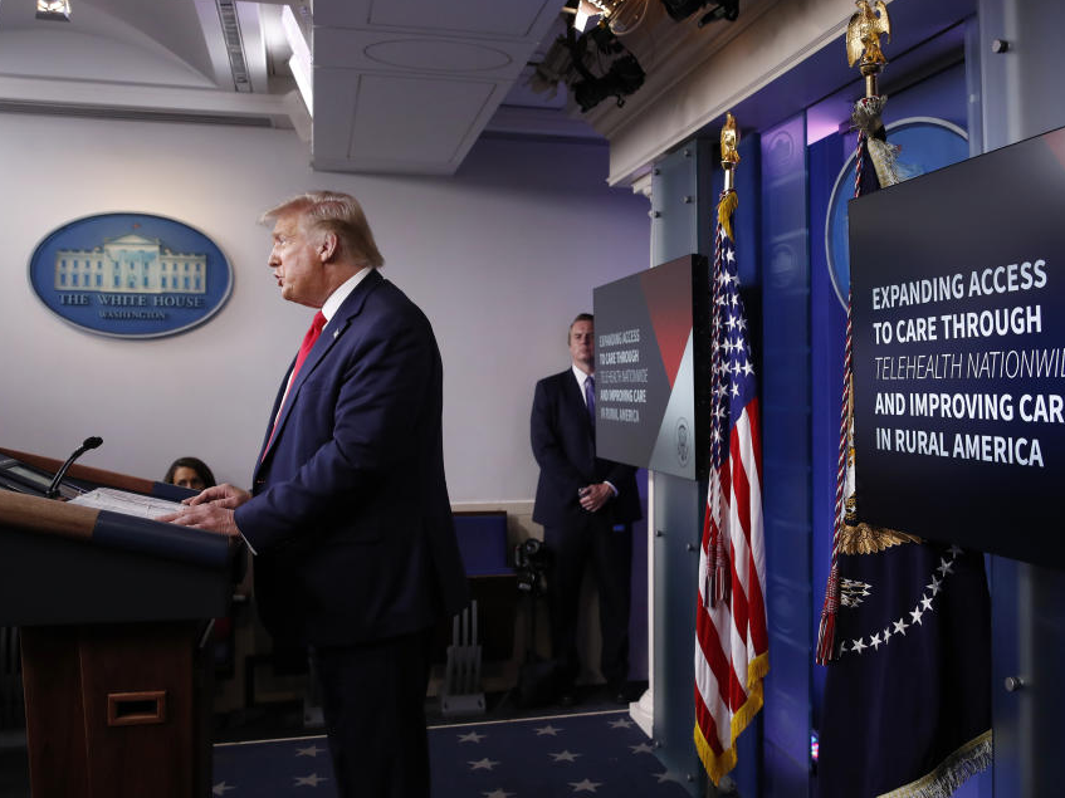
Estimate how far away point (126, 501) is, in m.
1.612
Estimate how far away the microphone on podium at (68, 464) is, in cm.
165.7
